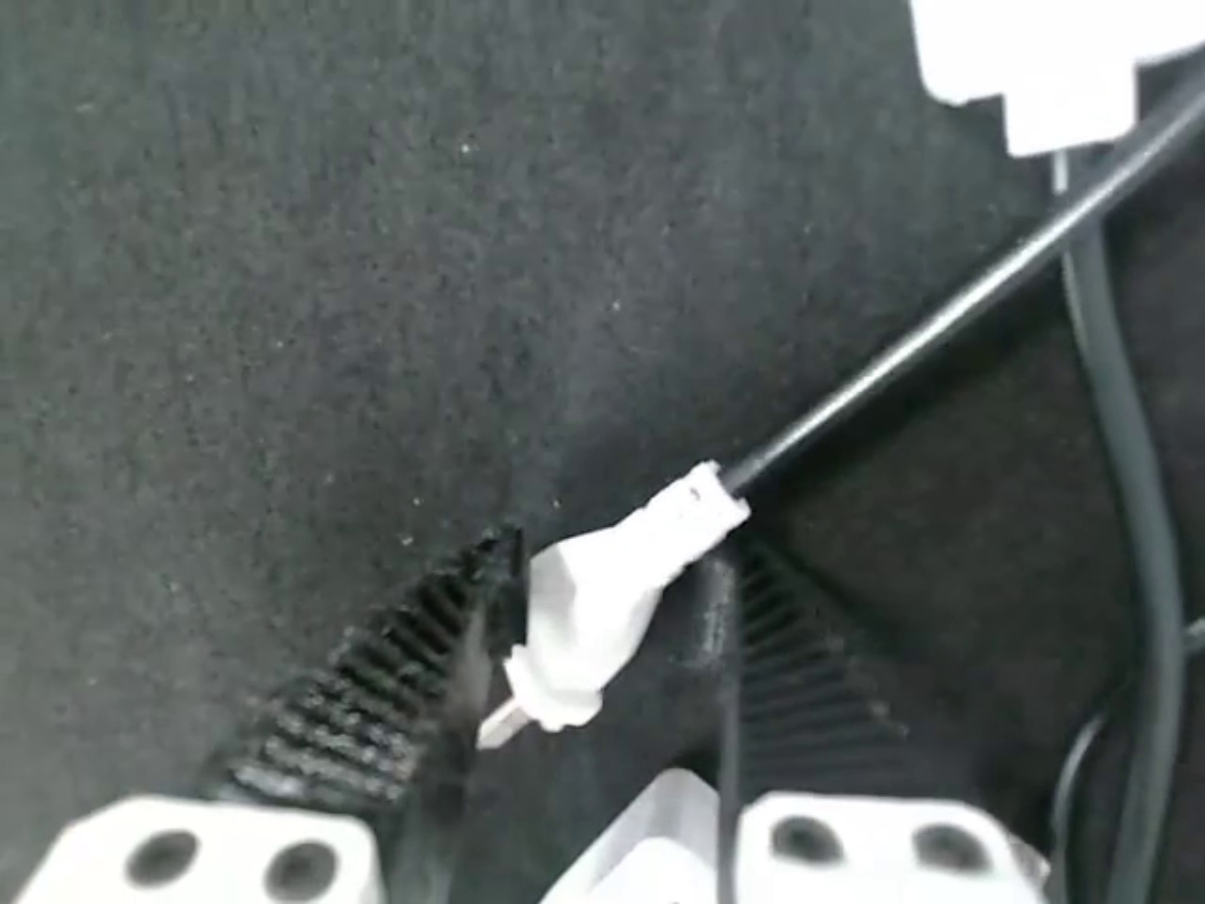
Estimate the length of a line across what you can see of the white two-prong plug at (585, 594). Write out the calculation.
Real size ≈ 1.9 cm
Opposite edges: (535, 556), (641, 638)
Size in the image = sqrt((641 - 535)^2 + (638 - 556)^2) = 134 px
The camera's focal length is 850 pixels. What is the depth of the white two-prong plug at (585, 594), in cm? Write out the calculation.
Distance from the camera = focal length * real size / size in the image = 850 * 1.9 / 134 = 12.1 cm
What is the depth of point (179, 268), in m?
0.133
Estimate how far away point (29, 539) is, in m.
0.158
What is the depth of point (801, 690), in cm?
9.4
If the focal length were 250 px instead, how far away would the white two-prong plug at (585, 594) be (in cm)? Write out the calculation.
Distance from the camera = focal length * real size / size in the image = 250 * 1.9 / 134 = 3.5 cm
